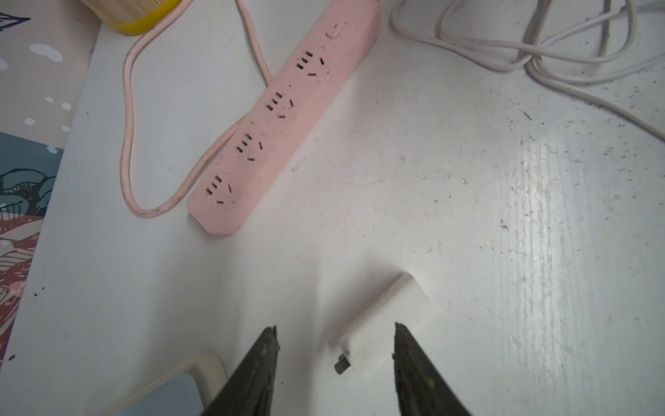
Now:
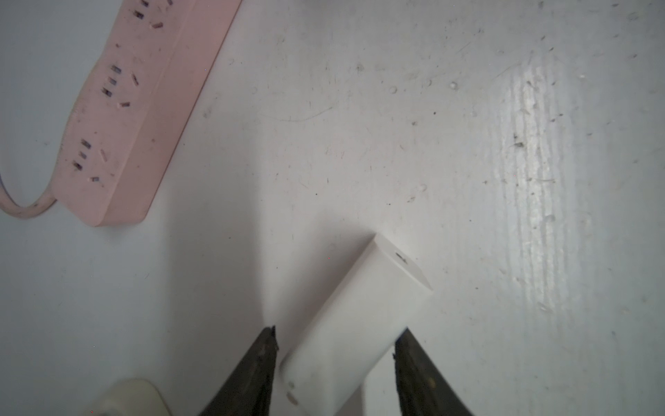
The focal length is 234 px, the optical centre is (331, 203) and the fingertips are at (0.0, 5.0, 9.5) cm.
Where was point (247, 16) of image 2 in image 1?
[331, 113]
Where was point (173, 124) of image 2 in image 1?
[273, 173]
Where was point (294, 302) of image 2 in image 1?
[338, 310]
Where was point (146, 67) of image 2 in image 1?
[269, 139]
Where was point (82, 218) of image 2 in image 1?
[206, 227]
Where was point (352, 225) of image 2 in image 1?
[387, 262]
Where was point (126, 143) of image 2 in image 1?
[246, 183]
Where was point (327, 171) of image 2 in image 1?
[373, 222]
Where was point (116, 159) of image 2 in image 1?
[238, 192]
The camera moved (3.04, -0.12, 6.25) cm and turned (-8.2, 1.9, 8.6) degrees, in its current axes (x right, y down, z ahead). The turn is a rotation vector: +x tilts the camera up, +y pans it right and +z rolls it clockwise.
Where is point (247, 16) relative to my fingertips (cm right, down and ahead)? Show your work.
Same point in image 1: (331, 113)
Lens distortion: small
With the camera's turn undone = (331, 113) rotated by (8.2, -1.9, -8.6) degrees = (306, 74)
Disparity in x = 306 − 247 = 59 px
Pixels from centre = 306 − 331 = -25 px
Depth = (focal length × move right − pixels from centre × move ahead) / disparity = (234 × 3.04 − (-25) × 6.25) / 59 = (711.36 − (-156.25)) / 59 = 867.61 / 59 = 14.7 cm
Right of the camera ≈ -5.2 cm
Down from the camera ≈ -11.0 cm
Offset = (right, down, depth) − fingertips = (-5.2, -11.0, 14.7) − (0.0, 5.0, 9.5) = (-5.2, -16.0, 5.2) cm
Between the fingers? no
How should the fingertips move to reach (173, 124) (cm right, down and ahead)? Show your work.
Same point in image 1: (273, 173)
Lens distortion: small
With the camera's turn undone = (273, 173) rotated by (8.2, -1.9, -8.6) degrees = (256, 148)
Disparity in x = 256 − 173 = 83 px
Pixels from centre = 256 − 331 = -75 px
Depth = (focal length × move right − pixels from centre × move ahead) / disparity = (234 × 3.04 − (-75) × 6.25) / 83 = (711.36 − (-468.75)) / 83 = 1180.11 / 83 = 14.2 cm
Right of the camera ≈ -9.6 cm
Down from the camera ≈ -4.5 cm
Offset = (right, down, depth) − fingertips = (-9.6, -4.5, 14.2) − (0.0, 5.0, 9.5) = (-9.6, -9.5, 4.7) cm
Between the fingers? no
